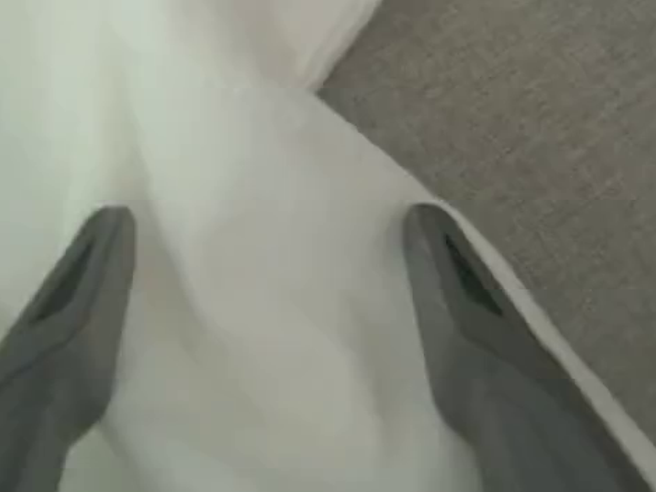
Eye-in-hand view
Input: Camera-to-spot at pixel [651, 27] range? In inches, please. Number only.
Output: 5.4
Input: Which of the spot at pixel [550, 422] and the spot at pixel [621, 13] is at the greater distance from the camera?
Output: spot at pixel [621, 13]
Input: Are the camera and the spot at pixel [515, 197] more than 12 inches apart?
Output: no
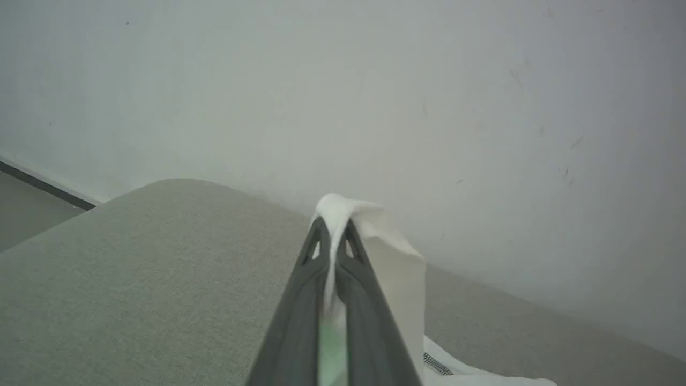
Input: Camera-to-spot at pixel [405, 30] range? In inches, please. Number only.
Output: 17.2
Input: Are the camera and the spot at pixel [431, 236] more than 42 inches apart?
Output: no
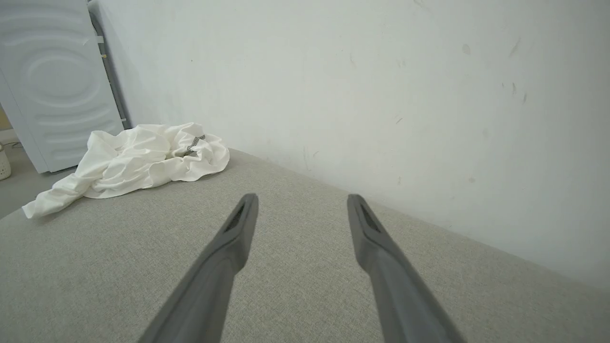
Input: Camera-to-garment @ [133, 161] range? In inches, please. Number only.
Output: 16.0
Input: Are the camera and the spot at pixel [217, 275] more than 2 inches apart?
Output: yes
